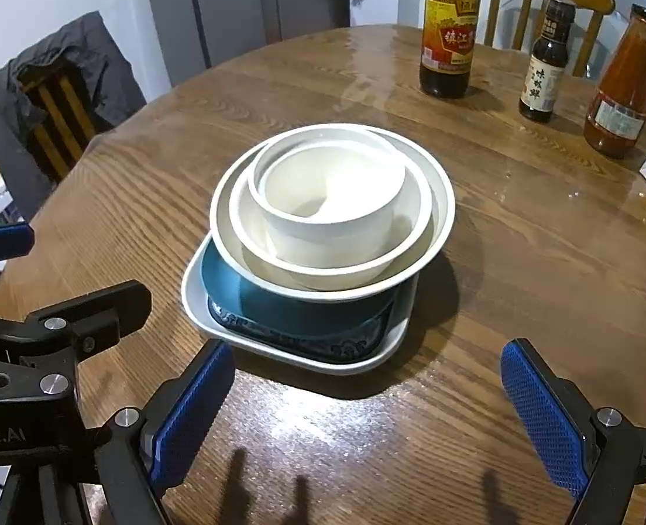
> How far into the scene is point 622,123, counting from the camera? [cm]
Around 26.5cm
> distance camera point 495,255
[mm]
Around 247mm
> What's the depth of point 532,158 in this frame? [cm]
Around 31.0cm
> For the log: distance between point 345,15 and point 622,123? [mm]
Around 1372mm
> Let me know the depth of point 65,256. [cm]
Around 29.2cm
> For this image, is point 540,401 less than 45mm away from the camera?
No
